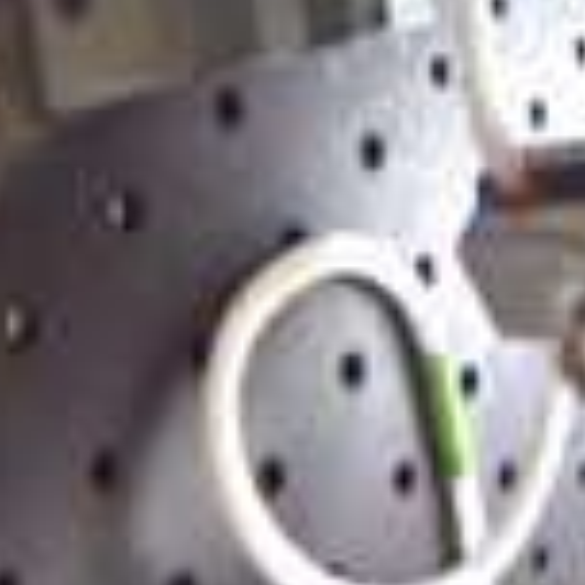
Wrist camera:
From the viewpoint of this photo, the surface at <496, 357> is 190 millimeters away.
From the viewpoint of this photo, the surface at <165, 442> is 144 millimeters away.
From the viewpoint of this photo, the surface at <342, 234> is 158 millimeters away.
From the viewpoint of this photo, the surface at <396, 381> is 173 millimeters away.
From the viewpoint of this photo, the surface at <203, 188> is 146 millimeters away.
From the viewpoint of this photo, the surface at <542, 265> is 118 millimeters away.
